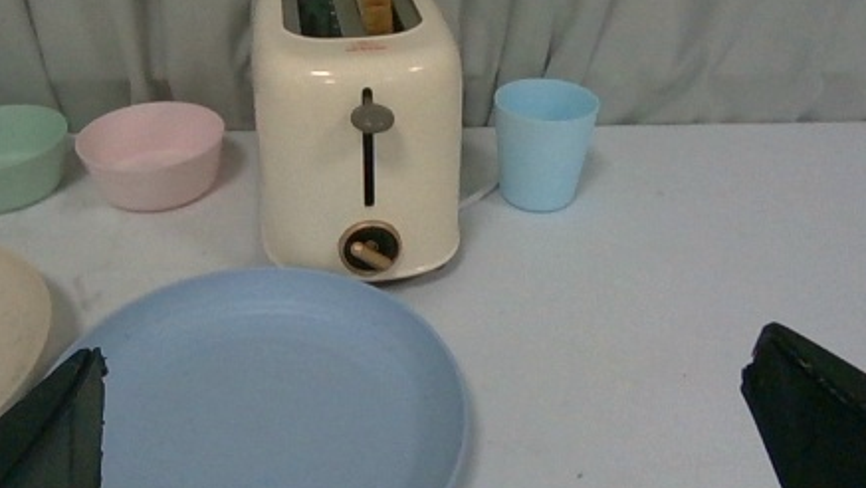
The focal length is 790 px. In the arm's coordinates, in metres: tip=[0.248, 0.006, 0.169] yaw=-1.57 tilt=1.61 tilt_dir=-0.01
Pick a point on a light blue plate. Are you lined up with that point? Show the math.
Light blue plate: at (260, 437)
Spot straight below the gripper: below the image
Offset right in the image: about -0.051 m
Offset up in the image: about 0.226 m
Image right, in the arm's axes = (cos(yaw), sin(yaw)) = (cos(-1.57), sin(-1.57)) = (0.001, -1.000)
Image up, in the arm's axes = (-sin(yaw), cos(yaw)) = (1.000, 0.001)
Move = offset right * image right + offset up * image up = -0.051 * (0.001, -1.000) + 0.226 * (1.000, 0.001) = (0.226, 0.051) m
Target = tip + move = (0.248, 0.006) + (0.226, 0.051) = (0.474, 0.057) m
Length of the move = sqrt(0.226^2 + 0.051^2) = 0.232 m
Lined up (within 0.02 m)? 0.232 >= 0.02, so no
